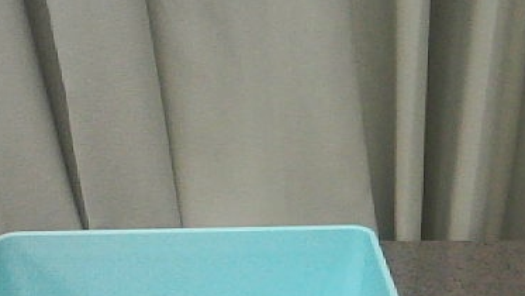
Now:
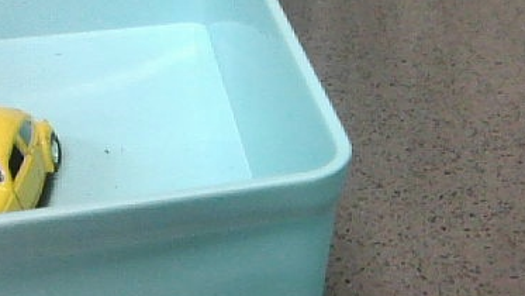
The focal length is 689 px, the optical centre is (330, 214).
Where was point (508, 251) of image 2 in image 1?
out of view
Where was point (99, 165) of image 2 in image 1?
out of view
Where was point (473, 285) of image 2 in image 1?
out of view
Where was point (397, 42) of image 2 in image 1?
out of view
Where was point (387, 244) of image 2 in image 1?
out of view
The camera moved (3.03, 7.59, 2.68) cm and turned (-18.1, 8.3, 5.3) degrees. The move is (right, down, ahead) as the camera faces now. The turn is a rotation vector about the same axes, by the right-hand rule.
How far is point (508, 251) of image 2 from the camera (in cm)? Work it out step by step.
In image 1: out of view, so can't triangulate
Depth ≈ 30.8 cm
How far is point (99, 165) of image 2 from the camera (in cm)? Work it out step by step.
In image 1: out of view, so can't triangulate
Depth ≈ 34.4 cm
